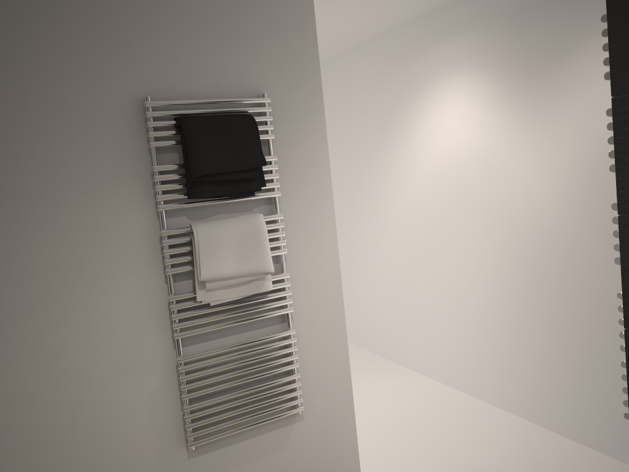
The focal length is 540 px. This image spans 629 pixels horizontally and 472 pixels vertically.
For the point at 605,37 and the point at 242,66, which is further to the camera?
the point at 242,66

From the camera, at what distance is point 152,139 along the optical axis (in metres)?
1.91

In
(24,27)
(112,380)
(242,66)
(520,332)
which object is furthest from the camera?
(520,332)

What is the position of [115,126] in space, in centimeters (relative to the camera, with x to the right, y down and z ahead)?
(-69, -32, 187)

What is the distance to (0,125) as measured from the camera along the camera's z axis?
5.62 ft

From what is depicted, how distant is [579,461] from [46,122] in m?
2.87

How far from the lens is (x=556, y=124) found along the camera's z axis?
9.14 ft

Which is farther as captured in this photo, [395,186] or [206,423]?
[395,186]

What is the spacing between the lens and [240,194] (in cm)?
201

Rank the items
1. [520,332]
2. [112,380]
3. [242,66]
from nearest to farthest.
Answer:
1. [112,380]
2. [242,66]
3. [520,332]

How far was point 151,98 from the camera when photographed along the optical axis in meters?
1.92

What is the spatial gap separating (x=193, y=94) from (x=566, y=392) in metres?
2.48

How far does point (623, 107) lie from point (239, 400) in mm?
1597

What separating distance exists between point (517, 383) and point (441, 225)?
1.09m

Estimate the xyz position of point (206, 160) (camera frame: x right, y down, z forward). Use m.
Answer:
(-0.37, -0.20, 1.88)

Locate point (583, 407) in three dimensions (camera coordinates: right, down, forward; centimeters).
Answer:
(141, 99, 286)

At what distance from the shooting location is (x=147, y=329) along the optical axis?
1.94 meters

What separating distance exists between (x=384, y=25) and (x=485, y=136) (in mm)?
1128

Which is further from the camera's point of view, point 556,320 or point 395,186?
point 395,186

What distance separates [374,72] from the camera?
410cm

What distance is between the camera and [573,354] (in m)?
2.88

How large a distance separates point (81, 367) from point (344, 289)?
327 cm

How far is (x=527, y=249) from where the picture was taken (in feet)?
10.0
